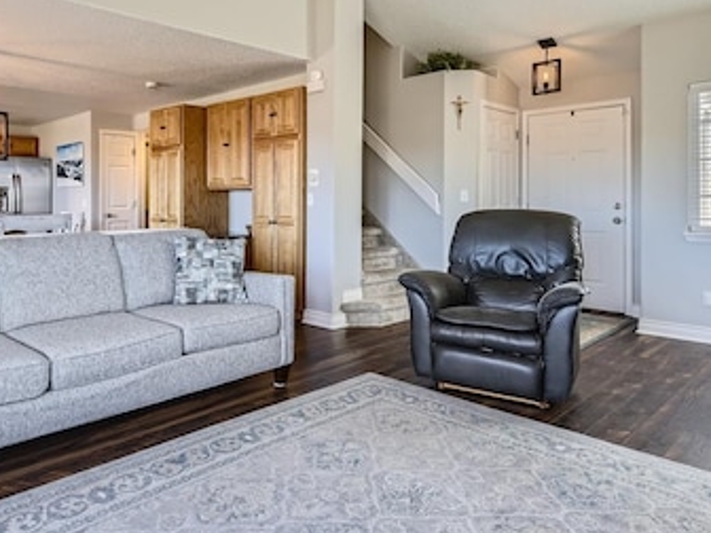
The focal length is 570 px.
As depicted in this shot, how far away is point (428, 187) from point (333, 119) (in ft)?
5.14

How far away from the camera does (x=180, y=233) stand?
3.83 meters

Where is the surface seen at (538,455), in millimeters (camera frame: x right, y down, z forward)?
(777, 815, 2779)

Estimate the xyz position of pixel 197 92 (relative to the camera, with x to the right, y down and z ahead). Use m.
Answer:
(-1.80, -1.98, 6.13)

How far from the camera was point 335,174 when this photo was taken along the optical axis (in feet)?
16.4

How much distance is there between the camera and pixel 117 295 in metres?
3.28

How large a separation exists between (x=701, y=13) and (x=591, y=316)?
9.29 ft

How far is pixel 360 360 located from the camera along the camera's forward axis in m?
4.16

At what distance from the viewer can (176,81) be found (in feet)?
18.1

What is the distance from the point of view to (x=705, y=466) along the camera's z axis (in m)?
2.81

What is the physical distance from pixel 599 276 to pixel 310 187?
10.5ft

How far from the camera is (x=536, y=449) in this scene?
9.33 ft

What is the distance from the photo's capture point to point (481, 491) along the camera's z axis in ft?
7.96

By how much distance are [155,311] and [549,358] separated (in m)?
2.17

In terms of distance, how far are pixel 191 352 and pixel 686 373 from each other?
10.6 ft

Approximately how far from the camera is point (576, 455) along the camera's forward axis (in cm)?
280

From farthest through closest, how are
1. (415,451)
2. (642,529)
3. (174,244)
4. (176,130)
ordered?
1. (176,130)
2. (174,244)
3. (415,451)
4. (642,529)

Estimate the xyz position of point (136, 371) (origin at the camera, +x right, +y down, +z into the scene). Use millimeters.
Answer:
(-1096, 512, 2782)

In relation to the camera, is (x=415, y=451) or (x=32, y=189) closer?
(x=415, y=451)

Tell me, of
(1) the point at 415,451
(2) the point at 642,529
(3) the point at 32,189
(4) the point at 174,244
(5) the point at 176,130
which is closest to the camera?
(2) the point at 642,529

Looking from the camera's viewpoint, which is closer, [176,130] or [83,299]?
[83,299]

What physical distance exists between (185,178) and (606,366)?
422 centimetres

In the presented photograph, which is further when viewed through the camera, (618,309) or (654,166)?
(618,309)
